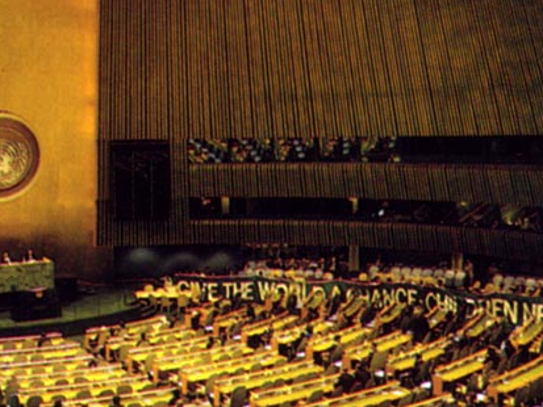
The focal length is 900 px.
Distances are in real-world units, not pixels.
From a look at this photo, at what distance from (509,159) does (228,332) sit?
431 inches

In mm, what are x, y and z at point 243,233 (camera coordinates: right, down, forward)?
(-904, 968, 29335)

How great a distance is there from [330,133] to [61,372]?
13252 mm

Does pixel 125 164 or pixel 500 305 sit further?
pixel 125 164

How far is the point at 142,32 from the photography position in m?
27.8

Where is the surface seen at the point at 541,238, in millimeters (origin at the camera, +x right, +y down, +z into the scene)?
(7450, 969, 25221)

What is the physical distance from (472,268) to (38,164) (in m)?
14.5

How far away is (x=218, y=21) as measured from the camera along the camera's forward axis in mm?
28273

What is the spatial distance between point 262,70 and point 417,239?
726cm

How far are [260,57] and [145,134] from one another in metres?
4.40

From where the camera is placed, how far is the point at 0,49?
27.8 meters

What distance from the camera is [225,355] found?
18971mm

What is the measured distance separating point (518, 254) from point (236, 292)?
819 centimetres

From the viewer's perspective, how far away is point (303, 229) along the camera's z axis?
29.6 metres

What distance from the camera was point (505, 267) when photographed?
2952 centimetres

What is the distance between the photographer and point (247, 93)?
28.2 m

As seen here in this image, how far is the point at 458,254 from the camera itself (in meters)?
28.9

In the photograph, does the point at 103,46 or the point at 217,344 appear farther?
the point at 103,46

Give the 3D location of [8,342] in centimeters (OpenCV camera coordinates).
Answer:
(-631, 333, 2122)

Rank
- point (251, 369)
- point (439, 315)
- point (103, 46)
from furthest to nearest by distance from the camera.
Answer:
point (103, 46), point (439, 315), point (251, 369)

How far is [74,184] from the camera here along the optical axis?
29.7m

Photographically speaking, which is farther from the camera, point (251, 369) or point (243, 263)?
point (243, 263)

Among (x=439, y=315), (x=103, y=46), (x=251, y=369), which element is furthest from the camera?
(x=103, y=46)
